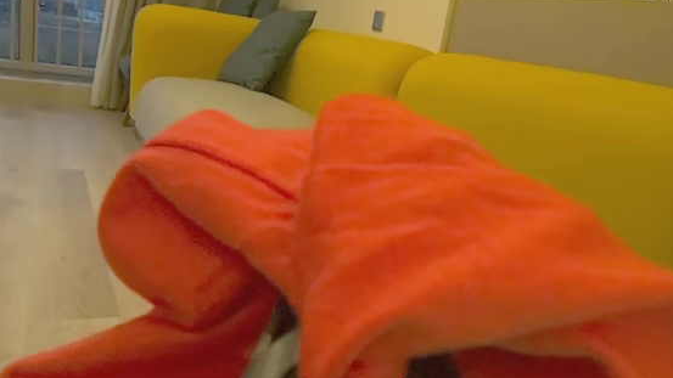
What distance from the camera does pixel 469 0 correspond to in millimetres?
2154

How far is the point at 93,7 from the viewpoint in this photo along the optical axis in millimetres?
3886

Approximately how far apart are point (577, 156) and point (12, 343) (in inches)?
48.92

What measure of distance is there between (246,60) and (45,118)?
1225mm

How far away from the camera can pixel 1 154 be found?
2524 mm

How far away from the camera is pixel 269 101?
7.995ft

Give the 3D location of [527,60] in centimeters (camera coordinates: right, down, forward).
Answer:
(59.9, -40.1, 186.5)

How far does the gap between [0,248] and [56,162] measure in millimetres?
925

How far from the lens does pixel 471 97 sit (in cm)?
165.1

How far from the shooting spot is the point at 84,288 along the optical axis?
1.52 metres

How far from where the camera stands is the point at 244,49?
9.823 feet

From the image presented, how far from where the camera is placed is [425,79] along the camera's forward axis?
1871mm

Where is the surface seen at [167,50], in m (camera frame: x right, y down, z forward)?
(-0.842, -0.690, 3.009)

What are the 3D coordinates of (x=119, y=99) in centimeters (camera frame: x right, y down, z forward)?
(-137.0, -56.8, 384.6)

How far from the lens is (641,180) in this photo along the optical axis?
1173 millimetres
